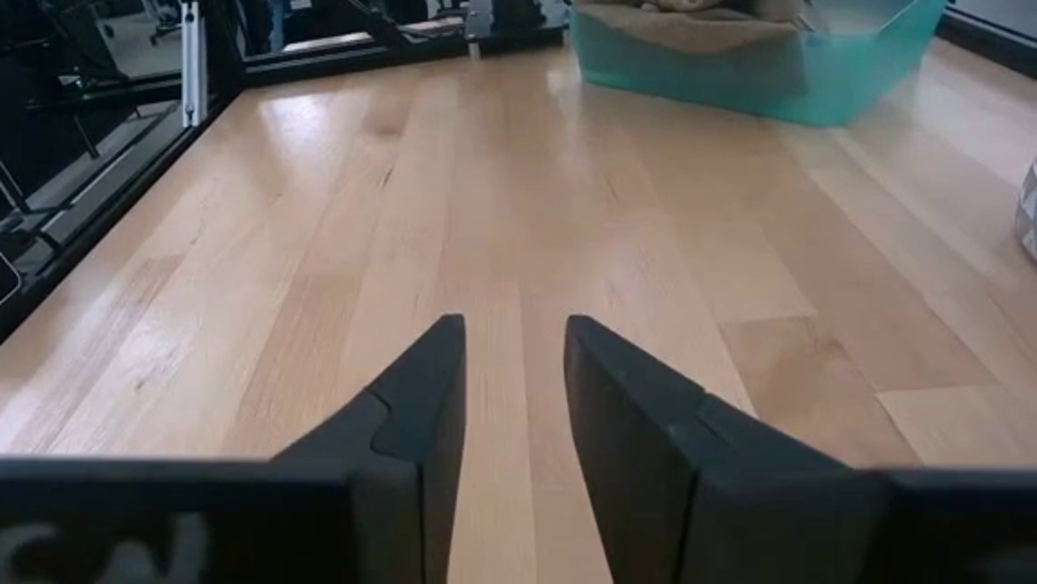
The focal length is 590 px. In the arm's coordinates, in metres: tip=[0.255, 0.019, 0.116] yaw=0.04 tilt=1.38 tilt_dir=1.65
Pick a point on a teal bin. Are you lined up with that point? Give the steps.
Teal bin: pixel (809, 77)
Spot straight below the gripper: below the picture
Error right in the picture ≈ 0.227 m
Error up in the picture ≈ 0.334 m
Picture right, in the arm's axes = (cos(yaw), sin(yaw)) = (cos(0.04), sin(0.04)) = (0.999, 0.040)
Picture up, in the arm's axes = (-sin(yaw), cos(yaw)) = (-0.040, 0.999)
Move = error right · picture right + error up · picture up = 0.227 · (0.999, 0.040) + 0.334 · (-0.040, 0.999) = (0.213, 0.343) m
Target = tip + move = (0.255, 0.019) + (0.213, 0.343) = (0.468, 0.362) m
Length of the move = √(0.213² + 0.343²) = 0.404 m
Lined up (within 0.02 m)? 0.404 ≥ 0.02, so no
